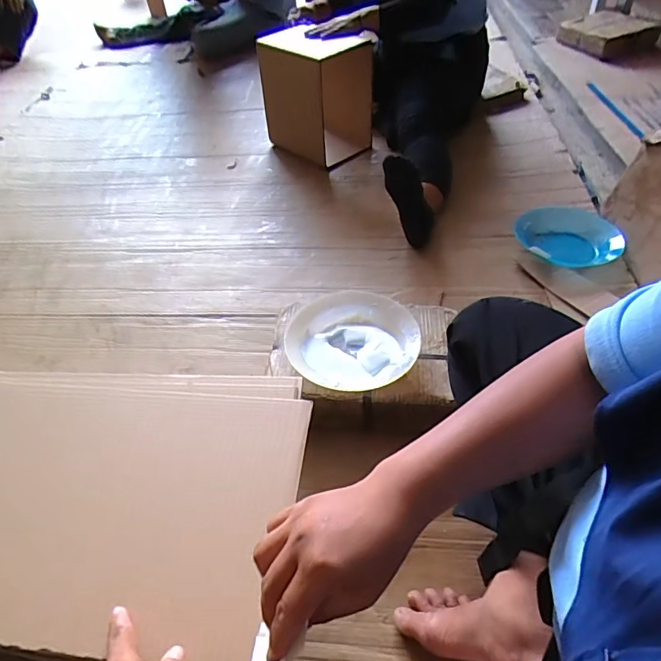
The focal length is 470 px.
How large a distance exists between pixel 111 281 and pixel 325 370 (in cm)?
59.6

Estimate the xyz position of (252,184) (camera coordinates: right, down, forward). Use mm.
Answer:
(-211, -395, 1265)

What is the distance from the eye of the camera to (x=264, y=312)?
3.134 feet

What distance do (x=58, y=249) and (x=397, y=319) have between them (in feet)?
2.814

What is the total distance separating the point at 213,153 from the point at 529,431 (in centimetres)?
128.5

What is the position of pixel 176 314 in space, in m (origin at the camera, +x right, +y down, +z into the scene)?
(-0.318, -0.032, 0.967)

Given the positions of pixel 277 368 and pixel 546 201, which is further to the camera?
pixel 546 201

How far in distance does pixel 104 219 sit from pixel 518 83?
1300 millimetres

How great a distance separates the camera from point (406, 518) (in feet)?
1.118

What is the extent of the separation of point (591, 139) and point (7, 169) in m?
1.746

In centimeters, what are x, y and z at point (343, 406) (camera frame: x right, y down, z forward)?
(1.9, 11.5, 70.2)

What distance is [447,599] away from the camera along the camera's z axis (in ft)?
1.913

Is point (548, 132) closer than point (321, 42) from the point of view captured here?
No

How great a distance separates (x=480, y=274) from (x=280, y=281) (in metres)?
0.435

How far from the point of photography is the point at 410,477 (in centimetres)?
35.2

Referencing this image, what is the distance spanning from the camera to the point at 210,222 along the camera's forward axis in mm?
1179

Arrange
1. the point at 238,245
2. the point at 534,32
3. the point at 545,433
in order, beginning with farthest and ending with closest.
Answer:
the point at 534,32 → the point at 238,245 → the point at 545,433

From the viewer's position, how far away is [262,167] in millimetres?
1318

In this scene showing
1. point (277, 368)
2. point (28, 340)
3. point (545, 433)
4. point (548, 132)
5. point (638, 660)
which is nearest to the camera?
point (638, 660)

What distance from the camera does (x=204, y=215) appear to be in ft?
3.912

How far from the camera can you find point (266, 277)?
1.029m

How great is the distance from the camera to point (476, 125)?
1.354 meters

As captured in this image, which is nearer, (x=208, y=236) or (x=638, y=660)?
(x=638, y=660)
